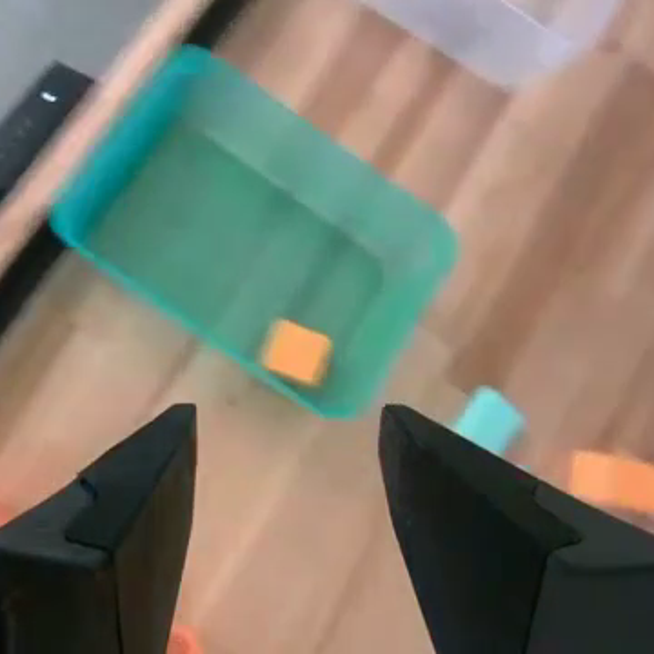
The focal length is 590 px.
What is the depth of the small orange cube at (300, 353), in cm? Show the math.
Physical size ≈ 3.7 cm
Endpoints: (267, 341), (328, 365)
Apparent size = √((328 − 267)² + (365 − 341)²) = 66 px
Depth = focal length × physical size ÷ apparent size = 590 × 3.7 ÷ 66 = 33.1 cm
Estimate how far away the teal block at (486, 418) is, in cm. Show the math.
Physical size ≈ 3.4 cm
Endpoints: (467, 406), (515, 435)
Apparent size = √((515 − 467)² + (435 − 406)²) = 56 px
Depth = focal length × physical size ÷ apparent size = 590 × 3.4 ÷ 56 = 35.8 cm
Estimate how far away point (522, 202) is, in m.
0.400
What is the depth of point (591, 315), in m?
0.397
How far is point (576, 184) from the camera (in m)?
0.408
